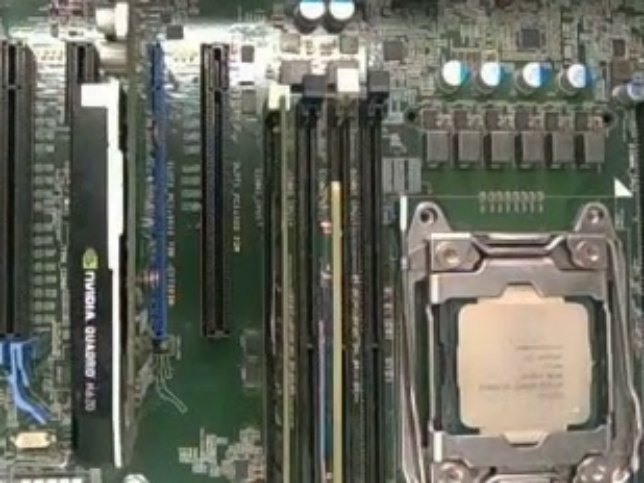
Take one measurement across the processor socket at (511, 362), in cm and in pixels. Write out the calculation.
Real size ≈ 7.6 cm
Edge pixels: (398, 366), (629, 359)
Size in pixels = √((629 - 398)² + (366 - 359)²) = 231 px
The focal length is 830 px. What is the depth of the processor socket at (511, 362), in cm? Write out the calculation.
Depth = focal length × real size / size in pixels = 830 × 7.6 / 231 = 27.3 cm
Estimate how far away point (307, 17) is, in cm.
25.7
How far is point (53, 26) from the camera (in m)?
0.257
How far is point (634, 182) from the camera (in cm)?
27.3
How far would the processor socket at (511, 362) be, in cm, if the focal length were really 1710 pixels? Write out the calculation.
Depth = focal length × real size / size in pixels = 1710 × 7.6 / 231 = 56.3 cm
